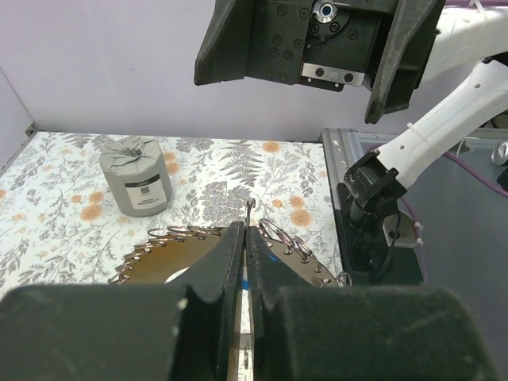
Is the grey cylinder located at column 132, row 164's width bigger than 24 centimetres? Answer in JSON. -> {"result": false}
Camera distance of the grey cylinder located at column 132, row 164? Give it in centimetres. Answer in JSON. -> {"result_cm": 52.8}
How long is the grey cylinder located at column 132, row 164, measured along its longest visible side? Give it in centimetres. Answer in JSON. -> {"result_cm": 14.9}
